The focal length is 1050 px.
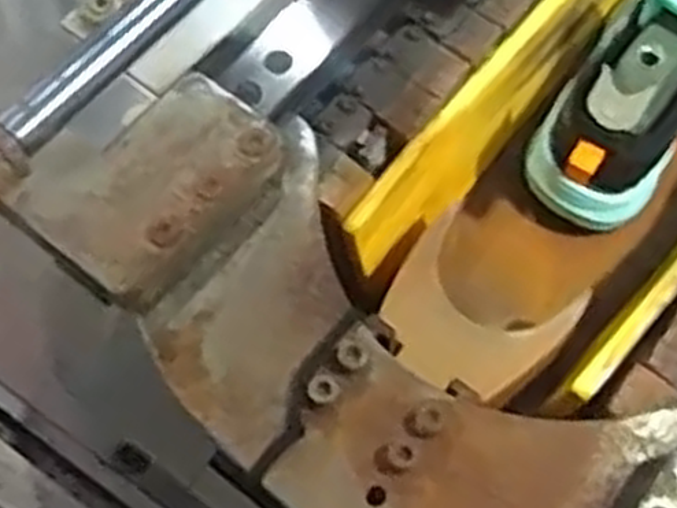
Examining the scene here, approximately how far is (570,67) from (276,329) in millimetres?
289

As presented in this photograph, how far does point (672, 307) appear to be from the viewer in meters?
0.521

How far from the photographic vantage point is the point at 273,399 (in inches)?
18.44

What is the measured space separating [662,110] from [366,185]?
6.80 inches

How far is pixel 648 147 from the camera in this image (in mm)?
584

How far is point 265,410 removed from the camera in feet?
1.530

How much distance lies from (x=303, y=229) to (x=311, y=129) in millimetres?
57

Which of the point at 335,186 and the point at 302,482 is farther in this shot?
the point at 335,186

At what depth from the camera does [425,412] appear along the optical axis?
0.461 meters

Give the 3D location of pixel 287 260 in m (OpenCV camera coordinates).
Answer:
(-0.024, 0.003, 0.499)

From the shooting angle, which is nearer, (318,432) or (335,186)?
(318,432)

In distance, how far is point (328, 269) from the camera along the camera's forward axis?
19.55 inches

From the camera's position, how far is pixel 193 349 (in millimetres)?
478

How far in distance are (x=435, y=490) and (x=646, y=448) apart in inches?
3.80

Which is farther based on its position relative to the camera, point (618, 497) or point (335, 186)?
point (335, 186)

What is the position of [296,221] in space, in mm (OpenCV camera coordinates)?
(-20, -16, 506)

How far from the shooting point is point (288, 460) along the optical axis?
0.458 m

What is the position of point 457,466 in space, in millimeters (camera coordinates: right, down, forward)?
(51, 91, 453)

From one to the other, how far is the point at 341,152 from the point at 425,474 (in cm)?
18.2

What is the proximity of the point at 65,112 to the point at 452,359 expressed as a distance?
0.733 feet

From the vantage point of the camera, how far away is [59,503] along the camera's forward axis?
2.110 feet
